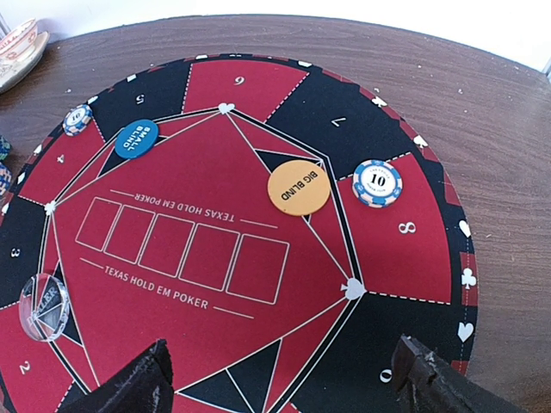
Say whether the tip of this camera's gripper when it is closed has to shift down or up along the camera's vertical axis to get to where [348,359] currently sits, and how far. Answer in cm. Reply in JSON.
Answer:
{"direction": "down", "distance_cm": 4.7}

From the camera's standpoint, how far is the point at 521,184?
22.6 cm

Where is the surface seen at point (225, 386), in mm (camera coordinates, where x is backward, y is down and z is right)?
(-164, 120, -35)

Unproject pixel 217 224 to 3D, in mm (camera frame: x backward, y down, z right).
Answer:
(-218, 15, -47)

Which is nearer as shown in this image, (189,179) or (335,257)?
(335,257)

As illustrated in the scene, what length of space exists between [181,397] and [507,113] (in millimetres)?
439

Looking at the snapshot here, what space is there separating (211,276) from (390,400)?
0.500 feet

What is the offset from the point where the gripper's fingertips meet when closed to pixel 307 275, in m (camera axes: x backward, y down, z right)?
(-0.106, -0.005, 0.018)

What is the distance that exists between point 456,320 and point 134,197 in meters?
0.277

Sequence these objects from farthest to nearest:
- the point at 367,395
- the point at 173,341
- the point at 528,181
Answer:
the point at 528,181 → the point at 173,341 → the point at 367,395

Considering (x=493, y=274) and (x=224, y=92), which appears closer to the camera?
(x=493, y=274)

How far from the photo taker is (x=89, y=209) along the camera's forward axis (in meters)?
0.230

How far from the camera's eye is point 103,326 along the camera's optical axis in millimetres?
183

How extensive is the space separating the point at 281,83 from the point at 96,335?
291mm

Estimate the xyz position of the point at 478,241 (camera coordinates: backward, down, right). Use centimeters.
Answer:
(-20.4, 3.1, 16.5)

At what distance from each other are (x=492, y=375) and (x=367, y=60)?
345 millimetres

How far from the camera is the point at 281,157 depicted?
0.800ft

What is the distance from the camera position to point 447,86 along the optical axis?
0.950 ft

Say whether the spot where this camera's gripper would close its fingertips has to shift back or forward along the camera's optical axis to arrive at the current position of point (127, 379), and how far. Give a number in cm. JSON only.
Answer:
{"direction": "back", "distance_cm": 2.8}

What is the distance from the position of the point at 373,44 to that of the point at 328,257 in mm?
290

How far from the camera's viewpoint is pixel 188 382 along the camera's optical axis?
0.166 metres

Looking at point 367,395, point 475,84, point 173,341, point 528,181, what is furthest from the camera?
point 475,84

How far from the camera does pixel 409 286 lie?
0.621 ft

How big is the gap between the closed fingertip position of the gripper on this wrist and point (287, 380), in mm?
95

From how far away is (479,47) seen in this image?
1.157ft

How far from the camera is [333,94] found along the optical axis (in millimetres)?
279

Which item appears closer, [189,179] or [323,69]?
[189,179]
